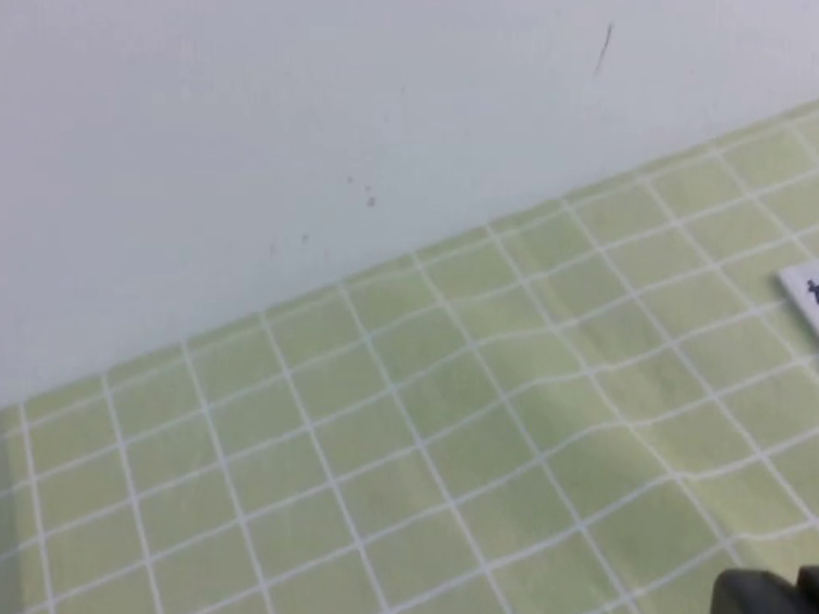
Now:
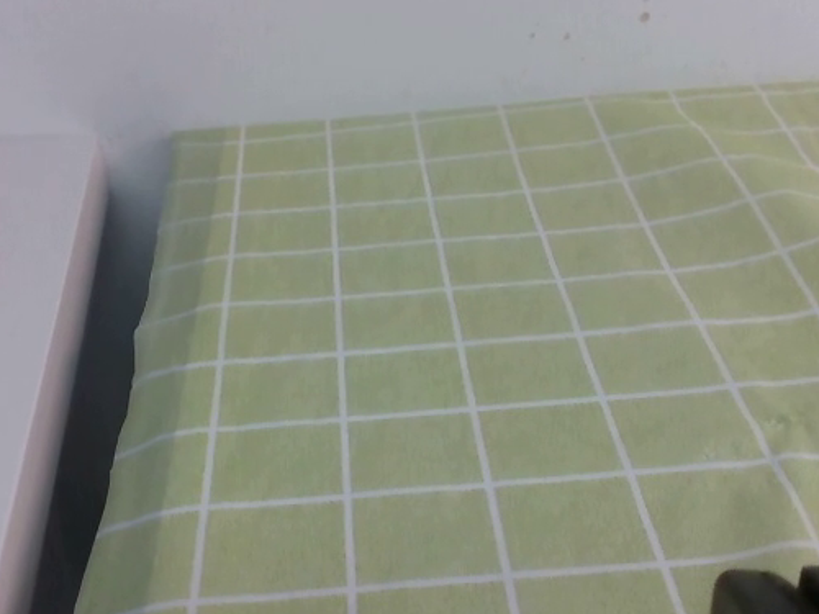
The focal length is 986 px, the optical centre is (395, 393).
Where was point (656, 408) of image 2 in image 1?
out of view
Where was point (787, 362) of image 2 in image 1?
[565, 600]
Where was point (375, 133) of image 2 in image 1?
[152, 381]
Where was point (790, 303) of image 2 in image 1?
[556, 520]
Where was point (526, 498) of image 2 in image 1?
out of view
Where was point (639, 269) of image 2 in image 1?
[425, 509]
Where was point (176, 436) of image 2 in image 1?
out of view
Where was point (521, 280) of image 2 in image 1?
[325, 554]
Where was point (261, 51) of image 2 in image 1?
[14, 345]
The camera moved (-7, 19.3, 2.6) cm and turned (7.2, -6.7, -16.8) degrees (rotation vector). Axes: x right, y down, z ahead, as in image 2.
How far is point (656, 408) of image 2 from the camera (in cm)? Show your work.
Match in image 1: out of view, so can't triangulate
Depth ≈ 39.4 cm
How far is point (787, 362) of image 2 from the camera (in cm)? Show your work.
Match in image 1: (565, 600)
Lens distortion: small
Without the rotation = (565, 600) rotated by (-7.2, 6.7, 16.8) degrees = (603, 800)
Disparity in y = 800 - 362 = 438 px
Pixels from centre = 800 - 393 = 407 px
Depth = (focal length * move down - pixels from centre * move ahead) / disparity = (986 * 19.3 - 407 * 2.6) / 438 = (19029.8 - 1058.2) / 438 = 17971.6 / 438 = 41.0 cm
